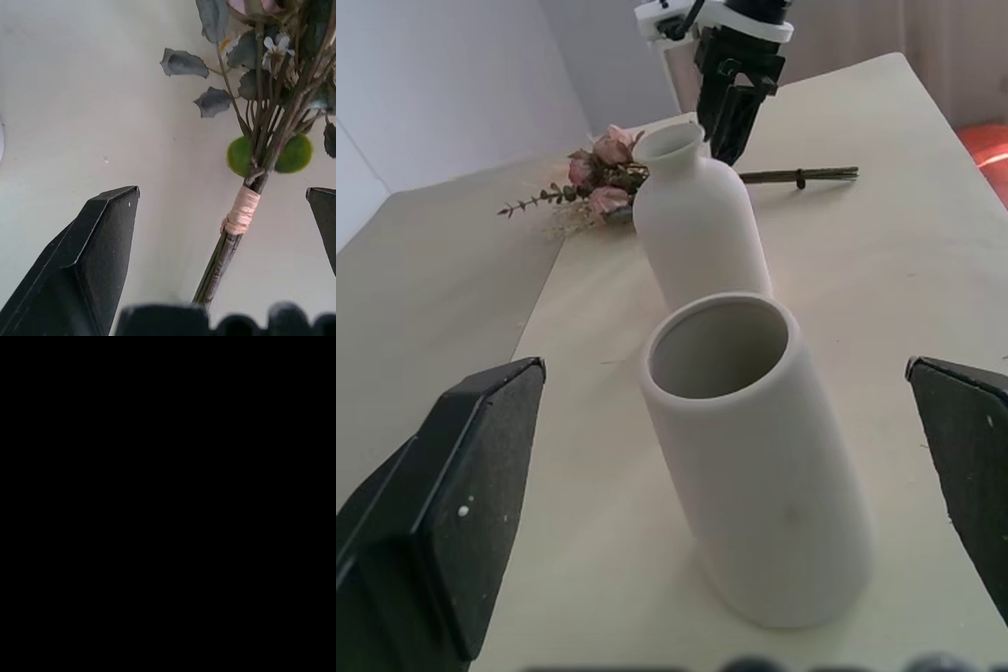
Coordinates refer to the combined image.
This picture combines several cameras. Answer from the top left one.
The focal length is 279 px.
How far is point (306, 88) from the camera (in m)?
0.13
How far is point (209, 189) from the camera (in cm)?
17.6
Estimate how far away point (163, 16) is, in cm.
18.0
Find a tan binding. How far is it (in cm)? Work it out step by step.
Location: (241, 209)
Endpoints: (231, 234), (253, 191)
Size in the image = √((253 - 231)² + (234 - 191)²) = 48 px
Physical size ≈ 2.6 cm
Depth = focal length · physical size / size in the image = 279 · 2.6 / 48 = 15.1 cm
